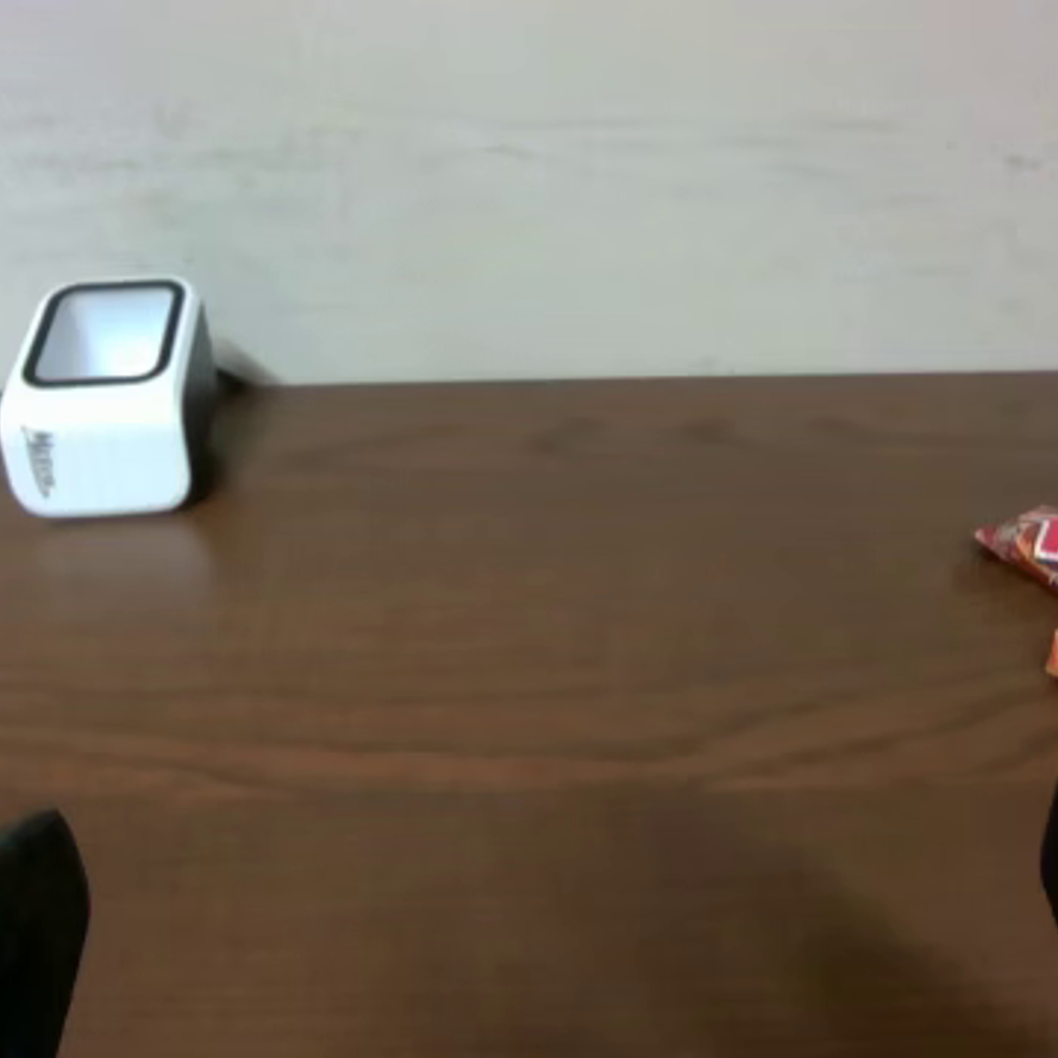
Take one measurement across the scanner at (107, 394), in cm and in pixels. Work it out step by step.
Physical size ≈ 12.1 cm
Edge pixels: (107, 283), (107, 512)
Size in the image = 512 − 283 = 229 px
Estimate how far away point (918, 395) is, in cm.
58.8
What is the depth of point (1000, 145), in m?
0.541
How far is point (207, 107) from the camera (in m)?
0.521
